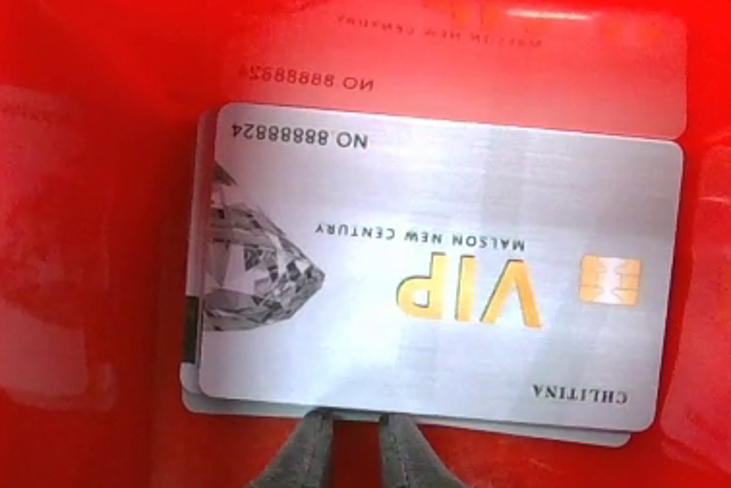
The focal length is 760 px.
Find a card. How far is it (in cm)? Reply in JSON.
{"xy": [420, 268], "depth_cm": 14.3}
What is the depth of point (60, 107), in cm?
10.1
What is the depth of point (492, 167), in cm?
14.1
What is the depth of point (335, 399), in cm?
14.6
